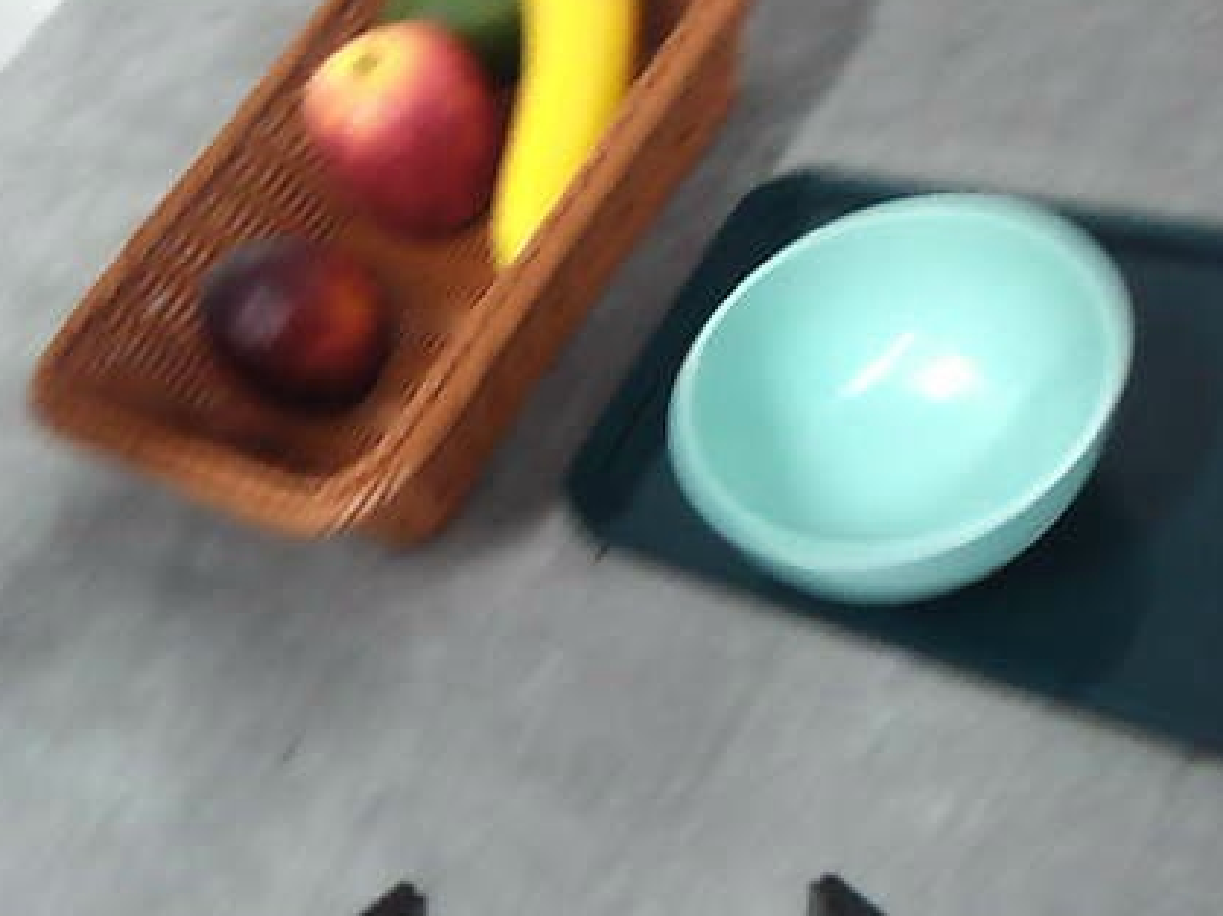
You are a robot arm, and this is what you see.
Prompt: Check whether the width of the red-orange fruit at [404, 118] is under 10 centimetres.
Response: yes

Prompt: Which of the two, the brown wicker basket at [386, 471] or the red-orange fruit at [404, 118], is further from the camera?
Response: the red-orange fruit

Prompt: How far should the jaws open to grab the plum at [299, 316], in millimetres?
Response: 68 millimetres

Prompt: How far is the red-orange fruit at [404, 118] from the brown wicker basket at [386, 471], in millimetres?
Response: 159 millimetres

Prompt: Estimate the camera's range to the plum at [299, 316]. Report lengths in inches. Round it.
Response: 18 inches

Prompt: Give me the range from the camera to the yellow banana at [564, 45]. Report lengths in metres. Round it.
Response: 0.48 metres

